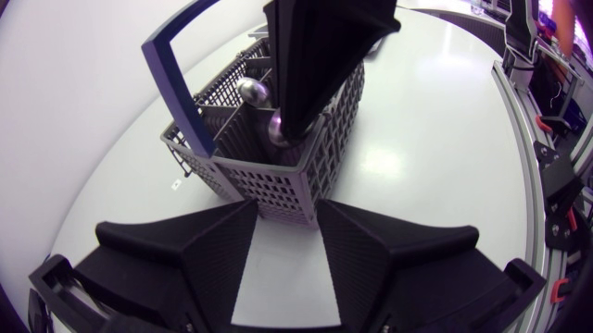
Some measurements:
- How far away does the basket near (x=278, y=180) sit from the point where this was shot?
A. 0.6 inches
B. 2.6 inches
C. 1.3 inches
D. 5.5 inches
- D
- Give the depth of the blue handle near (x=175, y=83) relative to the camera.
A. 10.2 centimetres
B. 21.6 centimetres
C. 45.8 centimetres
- A
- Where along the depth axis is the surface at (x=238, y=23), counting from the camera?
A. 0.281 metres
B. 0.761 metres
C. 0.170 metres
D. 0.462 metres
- B
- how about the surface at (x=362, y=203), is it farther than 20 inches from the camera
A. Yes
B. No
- B
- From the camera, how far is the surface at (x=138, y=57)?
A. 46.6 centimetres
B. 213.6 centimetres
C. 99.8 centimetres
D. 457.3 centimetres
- A
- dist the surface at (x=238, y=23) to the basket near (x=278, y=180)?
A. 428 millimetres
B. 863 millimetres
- B
